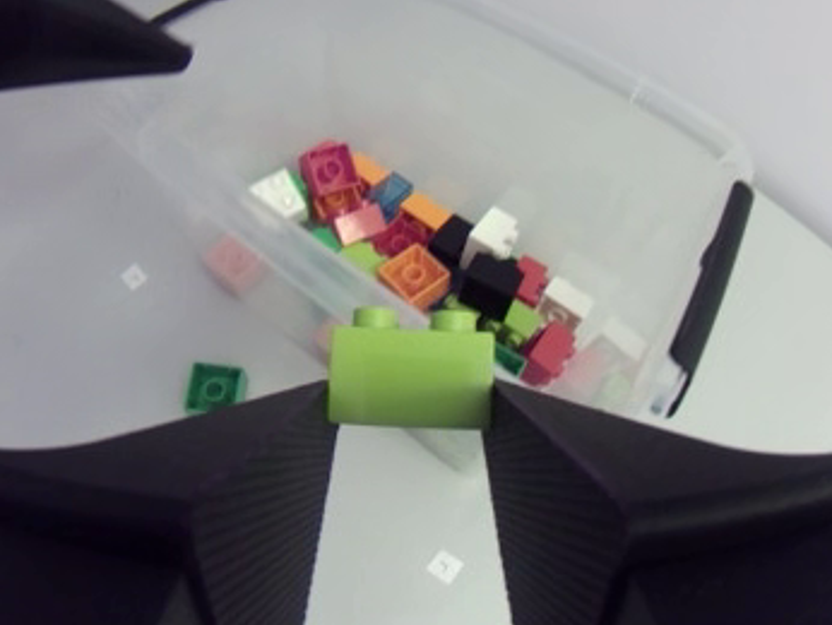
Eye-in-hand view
<question>How long is the lime green brick please? I need it in m. Round it.</question>
<answer>approx. 0.03 meters</answer>
<question>At what distance from the camera does the black bar appear? I need it in m. Round it.</question>
<answer>approx. 0.17 meters</answer>
<question>What's the grasp width for the lime green brick? I need it in m. Round it.</question>
<answer>approx. 0.02 meters</answer>
